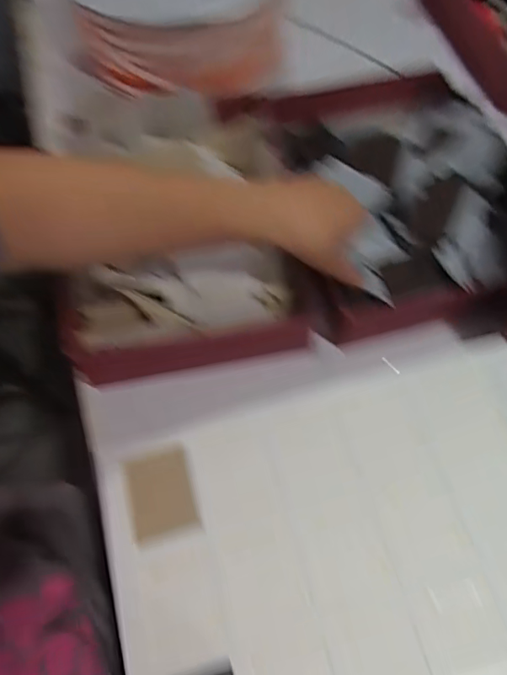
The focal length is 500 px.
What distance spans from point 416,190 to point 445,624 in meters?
0.38

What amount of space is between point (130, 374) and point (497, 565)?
0.34 metres

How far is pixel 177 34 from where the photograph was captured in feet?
1.95

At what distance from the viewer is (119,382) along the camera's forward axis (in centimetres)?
48.0

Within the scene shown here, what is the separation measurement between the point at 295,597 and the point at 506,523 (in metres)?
0.16

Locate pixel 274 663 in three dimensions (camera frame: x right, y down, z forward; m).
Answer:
(0.013, 0.222, 0.309)

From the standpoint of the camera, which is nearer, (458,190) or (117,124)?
(458,190)

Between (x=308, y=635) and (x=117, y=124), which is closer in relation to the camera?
(x=308, y=635)

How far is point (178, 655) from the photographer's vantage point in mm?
310

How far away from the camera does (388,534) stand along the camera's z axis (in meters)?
0.33

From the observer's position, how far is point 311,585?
32.5 cm

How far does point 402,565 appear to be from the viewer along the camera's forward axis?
31.9cm

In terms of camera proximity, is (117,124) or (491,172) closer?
(491,172)

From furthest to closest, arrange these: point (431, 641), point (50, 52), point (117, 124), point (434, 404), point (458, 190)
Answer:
point (50, 52) → point (117, 124) → point (458, 190) → point (434, 404) → point (431, 641)

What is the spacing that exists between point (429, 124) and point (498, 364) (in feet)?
0.98

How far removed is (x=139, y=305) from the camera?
1.498 ft

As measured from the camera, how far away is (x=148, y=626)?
317 millimetres

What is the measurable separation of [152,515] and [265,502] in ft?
0.27

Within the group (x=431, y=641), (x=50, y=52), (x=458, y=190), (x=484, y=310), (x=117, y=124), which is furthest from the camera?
(x=50, y=52)

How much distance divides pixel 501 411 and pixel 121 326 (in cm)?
31.8

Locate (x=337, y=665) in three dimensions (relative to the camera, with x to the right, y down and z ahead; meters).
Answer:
(0.056, 0.223, 0.304)

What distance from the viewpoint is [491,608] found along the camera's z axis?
0.30 meters

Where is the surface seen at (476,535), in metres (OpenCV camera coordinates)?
(0.155, 0.138, 0.314)
